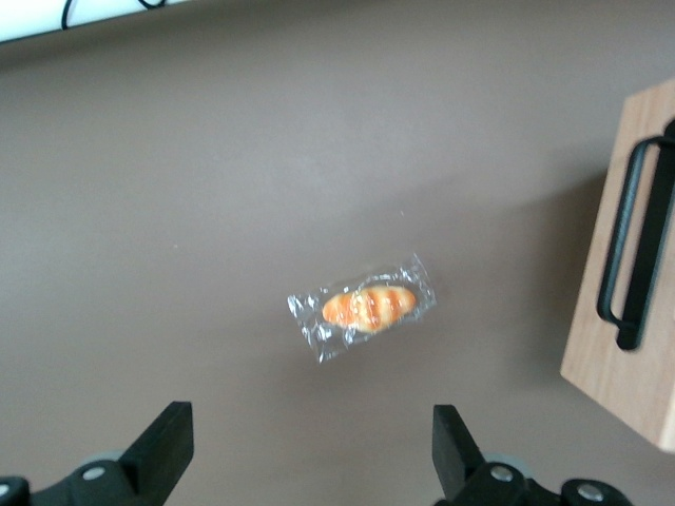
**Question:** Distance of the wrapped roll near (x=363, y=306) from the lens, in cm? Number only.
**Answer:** 55.0

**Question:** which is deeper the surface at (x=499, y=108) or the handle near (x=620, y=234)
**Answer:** surface at (x=499, y=108)

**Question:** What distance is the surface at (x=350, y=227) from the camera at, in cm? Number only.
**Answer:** 57.8

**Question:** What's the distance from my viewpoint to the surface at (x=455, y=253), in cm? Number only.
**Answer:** 58.4

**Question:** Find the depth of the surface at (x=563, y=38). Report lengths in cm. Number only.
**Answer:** 55.6

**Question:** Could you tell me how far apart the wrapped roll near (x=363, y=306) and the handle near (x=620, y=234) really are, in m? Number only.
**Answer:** 0.300

